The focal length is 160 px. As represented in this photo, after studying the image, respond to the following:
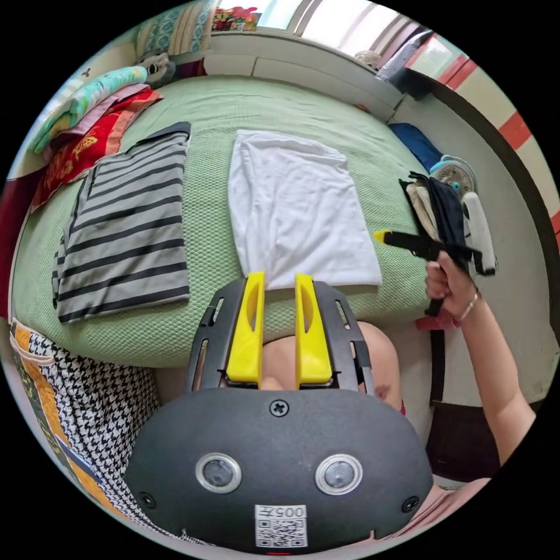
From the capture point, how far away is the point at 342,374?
0.061 metres

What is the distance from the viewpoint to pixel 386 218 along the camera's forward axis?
0.365 m

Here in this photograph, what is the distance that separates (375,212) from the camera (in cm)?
35.9

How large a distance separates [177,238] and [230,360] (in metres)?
0.216

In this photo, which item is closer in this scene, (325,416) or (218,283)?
(325,416)

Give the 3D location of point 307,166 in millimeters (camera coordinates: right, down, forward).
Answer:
(60, -277, 331)

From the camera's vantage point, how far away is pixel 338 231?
30.7 cm

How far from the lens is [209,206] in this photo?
0.244 meters

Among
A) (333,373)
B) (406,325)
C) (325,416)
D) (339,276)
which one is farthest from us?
(406,325)

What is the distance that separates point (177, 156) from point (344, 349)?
1.198 ft

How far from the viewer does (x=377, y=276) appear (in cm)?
30.0

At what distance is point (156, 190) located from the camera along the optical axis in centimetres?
19.4

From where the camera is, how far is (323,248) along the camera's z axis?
0.944 ft

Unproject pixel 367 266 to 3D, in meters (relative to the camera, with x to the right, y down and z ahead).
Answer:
(0.171, -0.032, 0.300)

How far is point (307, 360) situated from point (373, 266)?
0.992 feet

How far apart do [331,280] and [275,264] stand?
0.328ft

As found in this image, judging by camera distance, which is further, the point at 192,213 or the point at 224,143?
the point at 224,143
